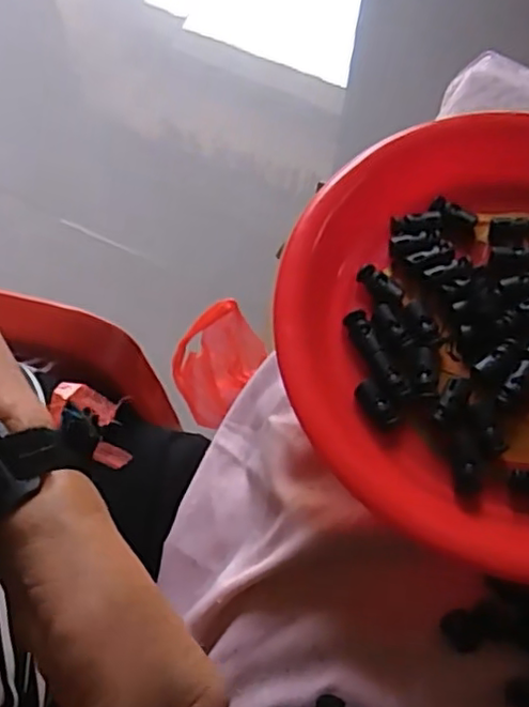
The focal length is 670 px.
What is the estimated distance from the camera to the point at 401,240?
38.4 cm

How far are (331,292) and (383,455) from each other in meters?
0.091

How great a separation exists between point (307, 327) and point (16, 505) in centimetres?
17.1

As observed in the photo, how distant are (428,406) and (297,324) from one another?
77 millimetres

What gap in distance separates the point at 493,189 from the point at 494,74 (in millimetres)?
82

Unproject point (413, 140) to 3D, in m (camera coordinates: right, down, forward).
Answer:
(0.082, -0.112, 0.401)

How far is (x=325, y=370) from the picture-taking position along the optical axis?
1.126ft

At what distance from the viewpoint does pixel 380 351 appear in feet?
1.160

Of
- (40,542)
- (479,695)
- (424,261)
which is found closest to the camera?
(40,542)

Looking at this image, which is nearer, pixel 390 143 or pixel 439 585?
pixel 439 585

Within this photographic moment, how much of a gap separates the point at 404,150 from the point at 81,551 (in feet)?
0.933

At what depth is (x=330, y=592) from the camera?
1.066 feet

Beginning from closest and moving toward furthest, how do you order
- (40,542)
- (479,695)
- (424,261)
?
1. (40,542)
2. (479,695)
3. (424,261)

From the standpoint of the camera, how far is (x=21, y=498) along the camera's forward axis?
0.792ft

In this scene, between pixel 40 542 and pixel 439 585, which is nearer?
pixel 40 542

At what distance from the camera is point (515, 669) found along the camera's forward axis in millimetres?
311

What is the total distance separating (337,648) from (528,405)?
0.503 ft

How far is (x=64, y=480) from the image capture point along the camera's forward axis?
0.824ft

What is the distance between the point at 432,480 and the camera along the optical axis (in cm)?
32.5

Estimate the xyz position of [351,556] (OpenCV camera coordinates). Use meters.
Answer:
(0.044, 0.105, 0.330)

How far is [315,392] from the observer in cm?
33.4

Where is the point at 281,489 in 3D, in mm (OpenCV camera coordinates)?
(9, 74, 346)

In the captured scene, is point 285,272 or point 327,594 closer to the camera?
point 327,594
